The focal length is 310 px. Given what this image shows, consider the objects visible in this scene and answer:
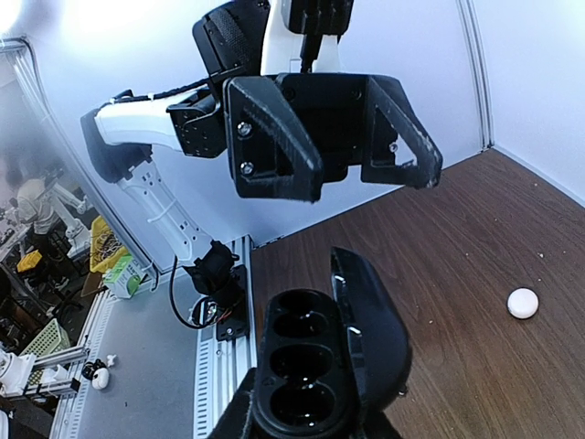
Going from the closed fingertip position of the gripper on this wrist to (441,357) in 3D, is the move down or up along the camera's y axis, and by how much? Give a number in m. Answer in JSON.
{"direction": "down", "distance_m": 0.144}

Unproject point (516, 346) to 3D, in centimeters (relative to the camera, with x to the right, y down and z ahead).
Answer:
(31.0, 18.1, 33.5)

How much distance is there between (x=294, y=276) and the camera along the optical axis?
2.051ft

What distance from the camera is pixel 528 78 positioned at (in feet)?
1.61

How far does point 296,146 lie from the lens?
116mm

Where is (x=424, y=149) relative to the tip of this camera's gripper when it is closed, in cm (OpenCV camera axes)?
(5.5, -8.5, 3.5)

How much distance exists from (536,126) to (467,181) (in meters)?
0.22

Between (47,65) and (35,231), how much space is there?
3.02 metres

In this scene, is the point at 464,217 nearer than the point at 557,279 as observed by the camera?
No

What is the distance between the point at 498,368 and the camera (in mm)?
325

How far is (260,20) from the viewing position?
200mm

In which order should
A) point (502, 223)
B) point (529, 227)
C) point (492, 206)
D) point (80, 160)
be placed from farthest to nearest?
point (80, 160), point (492, 206), point (502, 223), point (529, 227)

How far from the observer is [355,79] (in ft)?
0.53

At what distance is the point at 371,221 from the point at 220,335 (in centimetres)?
39.5

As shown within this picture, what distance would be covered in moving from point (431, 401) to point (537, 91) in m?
0.63

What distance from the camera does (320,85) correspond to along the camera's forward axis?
160mm

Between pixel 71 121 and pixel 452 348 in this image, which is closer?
pixel 452 348

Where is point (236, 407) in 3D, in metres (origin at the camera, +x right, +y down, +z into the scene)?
(-0.014, 0.044, 0.062)

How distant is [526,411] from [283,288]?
48.0cm

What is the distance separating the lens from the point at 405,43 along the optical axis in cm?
60.3

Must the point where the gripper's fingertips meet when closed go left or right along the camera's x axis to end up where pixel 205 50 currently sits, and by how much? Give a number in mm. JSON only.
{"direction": "left", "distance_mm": 79}

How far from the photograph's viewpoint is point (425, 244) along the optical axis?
55.8cm

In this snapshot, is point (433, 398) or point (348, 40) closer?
point (433, 398)

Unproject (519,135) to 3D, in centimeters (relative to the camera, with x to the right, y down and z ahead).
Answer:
(55.0, -20.2, 61.2)

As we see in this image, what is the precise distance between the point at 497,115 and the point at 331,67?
733 mm

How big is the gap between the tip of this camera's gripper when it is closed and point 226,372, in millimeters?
468

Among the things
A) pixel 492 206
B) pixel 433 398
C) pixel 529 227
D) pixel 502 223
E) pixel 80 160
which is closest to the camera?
pixel 433 398
